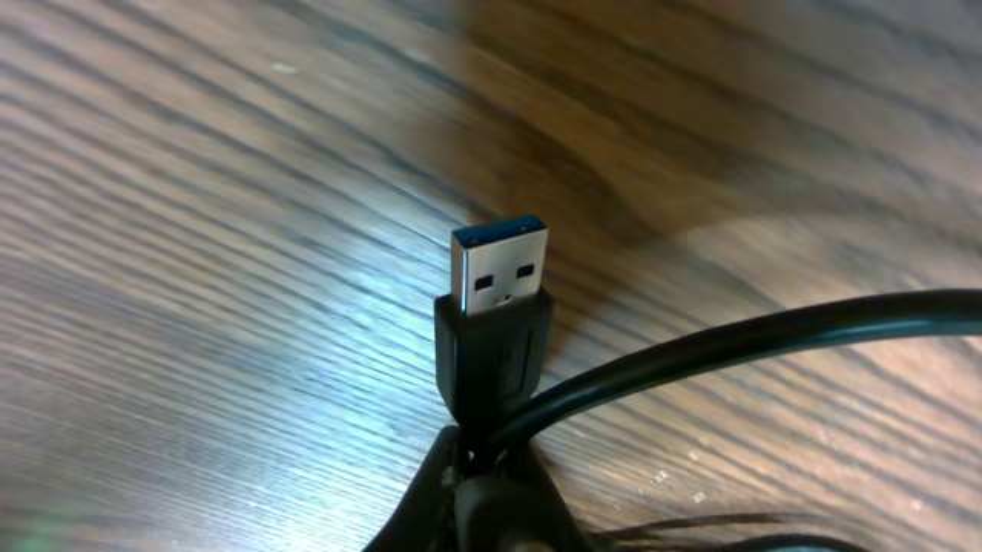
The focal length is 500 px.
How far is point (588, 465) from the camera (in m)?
0.117
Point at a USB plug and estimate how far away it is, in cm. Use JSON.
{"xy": [493, 316], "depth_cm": 7.9}
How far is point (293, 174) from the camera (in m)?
0.081
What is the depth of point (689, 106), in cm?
7.0
